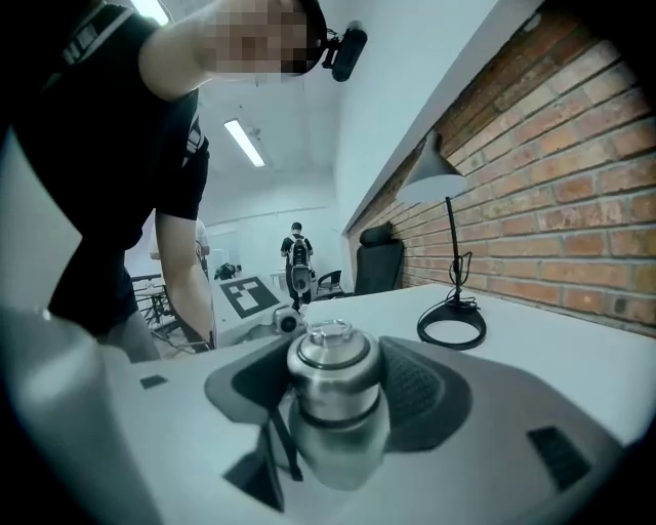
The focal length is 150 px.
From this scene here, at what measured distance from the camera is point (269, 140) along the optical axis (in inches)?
96.34

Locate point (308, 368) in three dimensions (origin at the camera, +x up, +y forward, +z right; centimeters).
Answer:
(-6.6, 8.2, -1.4)

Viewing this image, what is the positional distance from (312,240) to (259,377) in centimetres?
368.5

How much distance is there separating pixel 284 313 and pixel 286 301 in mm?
24

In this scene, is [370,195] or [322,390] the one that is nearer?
[322,390]

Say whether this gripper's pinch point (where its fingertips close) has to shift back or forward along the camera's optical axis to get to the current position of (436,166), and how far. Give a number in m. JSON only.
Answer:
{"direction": "forward", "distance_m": 0.109}

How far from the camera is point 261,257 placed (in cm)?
357.9

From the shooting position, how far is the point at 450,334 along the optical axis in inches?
10.07

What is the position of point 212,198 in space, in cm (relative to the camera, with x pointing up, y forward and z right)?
(167.5, 342.7, -321.3)

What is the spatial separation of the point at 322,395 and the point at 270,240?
3.872m

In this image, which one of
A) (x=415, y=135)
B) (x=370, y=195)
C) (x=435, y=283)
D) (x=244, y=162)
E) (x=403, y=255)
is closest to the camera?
(x=415, y=135)

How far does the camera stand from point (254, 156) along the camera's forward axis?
92.91 inches

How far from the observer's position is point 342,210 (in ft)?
9.080

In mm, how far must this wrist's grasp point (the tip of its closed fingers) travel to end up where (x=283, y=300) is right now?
87

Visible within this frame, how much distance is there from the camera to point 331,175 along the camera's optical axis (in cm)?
374.3

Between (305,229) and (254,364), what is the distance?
375.0 centimetres

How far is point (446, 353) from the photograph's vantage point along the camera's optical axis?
0.221ft

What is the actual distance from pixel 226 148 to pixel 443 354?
388.1cm

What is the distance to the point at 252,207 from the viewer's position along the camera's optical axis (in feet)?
11.686

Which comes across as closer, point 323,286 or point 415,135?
point 415,135

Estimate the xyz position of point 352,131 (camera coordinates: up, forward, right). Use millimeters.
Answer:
(1321, 1319, 209)

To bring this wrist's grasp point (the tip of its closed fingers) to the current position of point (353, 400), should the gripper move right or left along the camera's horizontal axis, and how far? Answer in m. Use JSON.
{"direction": "right", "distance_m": 0.020}

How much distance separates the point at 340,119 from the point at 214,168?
3115 millimetres

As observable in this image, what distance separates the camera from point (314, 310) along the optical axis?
1.814 ft

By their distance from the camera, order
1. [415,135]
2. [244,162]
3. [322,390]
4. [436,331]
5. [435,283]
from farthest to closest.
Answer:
[244,162], [435,283], [415,135], [436,331], [322,390]

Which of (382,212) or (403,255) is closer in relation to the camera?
(403,255)

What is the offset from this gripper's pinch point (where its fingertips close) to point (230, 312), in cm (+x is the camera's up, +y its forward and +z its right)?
(0.4, 2.1, -8.9)
